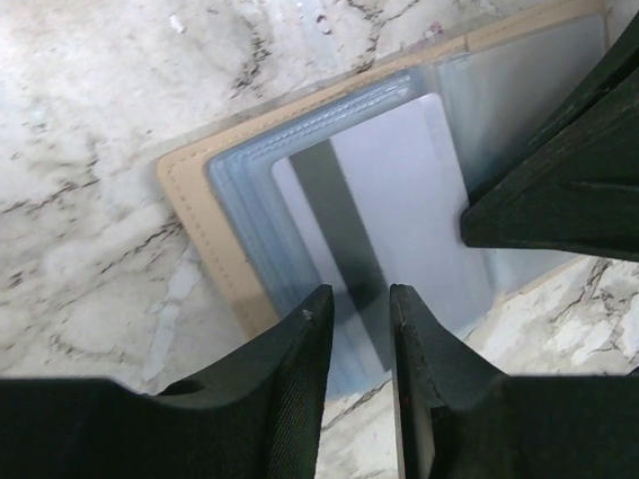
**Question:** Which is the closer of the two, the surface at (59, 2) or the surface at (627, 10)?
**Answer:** the surface at (59, 2)

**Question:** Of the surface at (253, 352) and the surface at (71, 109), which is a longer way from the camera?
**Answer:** the surface at (71, 109)

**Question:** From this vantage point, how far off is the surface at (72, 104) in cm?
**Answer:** 13.3 centimetres

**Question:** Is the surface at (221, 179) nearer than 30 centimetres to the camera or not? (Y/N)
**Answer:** Y

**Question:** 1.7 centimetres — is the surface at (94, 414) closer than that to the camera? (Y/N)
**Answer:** N

